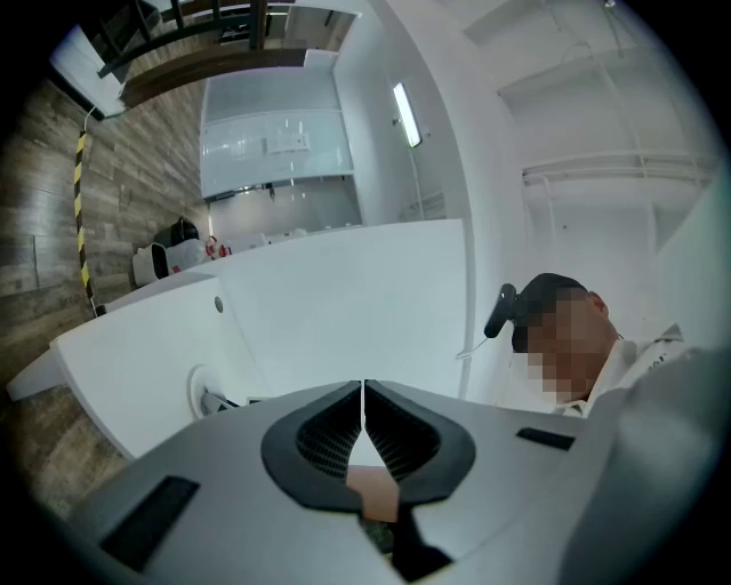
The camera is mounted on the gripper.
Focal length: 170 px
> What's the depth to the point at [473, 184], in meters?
1.021 m
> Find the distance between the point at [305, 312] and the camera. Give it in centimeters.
75.6 cm
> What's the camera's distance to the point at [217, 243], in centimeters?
123.6 cm
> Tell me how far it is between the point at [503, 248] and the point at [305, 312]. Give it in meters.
1.694 m
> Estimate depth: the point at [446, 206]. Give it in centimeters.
119.6 cm
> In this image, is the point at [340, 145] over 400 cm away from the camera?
No
